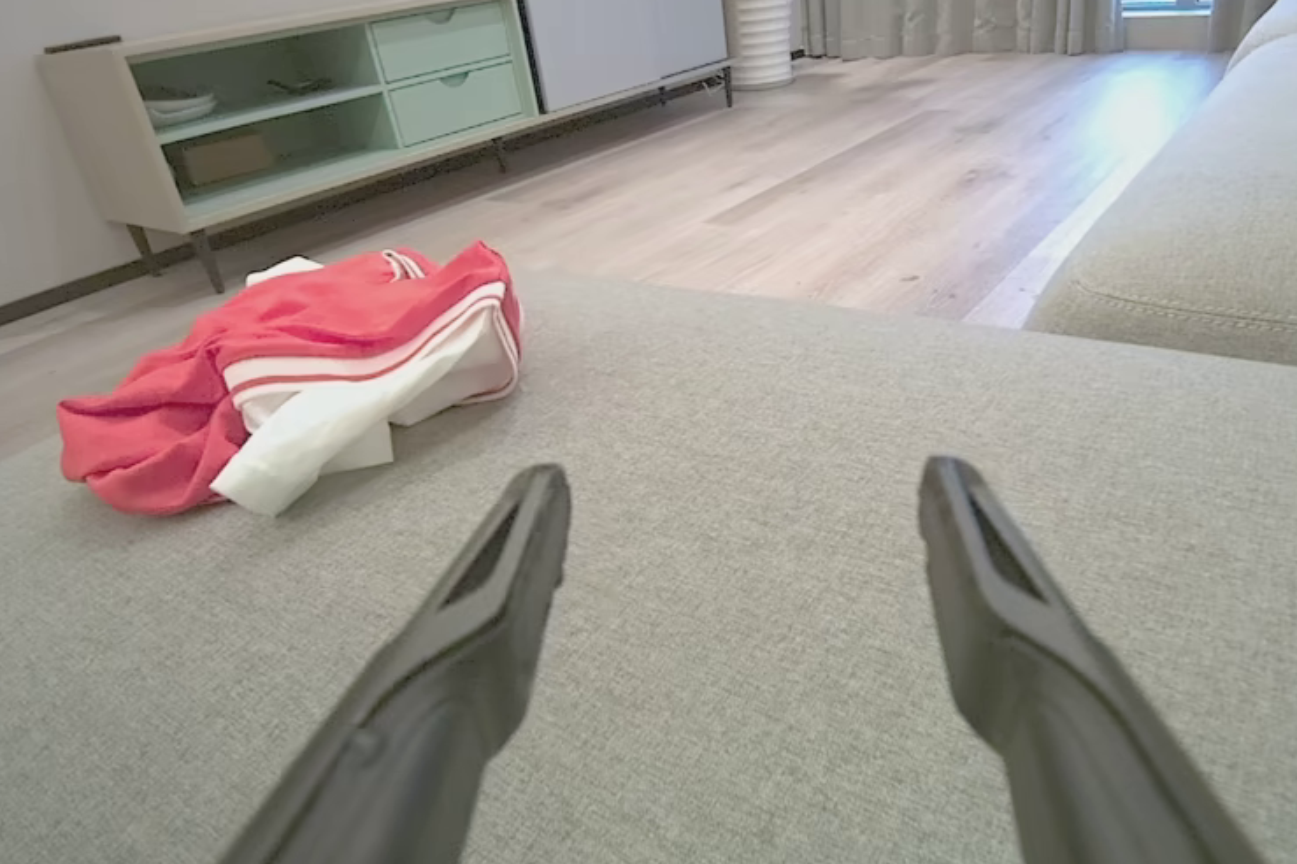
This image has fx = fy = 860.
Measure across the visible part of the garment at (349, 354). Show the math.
Physical size ≈ 19.9 cm
Endpoints: (81, 480), (510, 279)
Size in the image = √((510 − 81)² + (480 − 279)²) = 474 px
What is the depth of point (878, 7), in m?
3.763
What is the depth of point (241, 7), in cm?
208.7
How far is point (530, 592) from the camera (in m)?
0.091
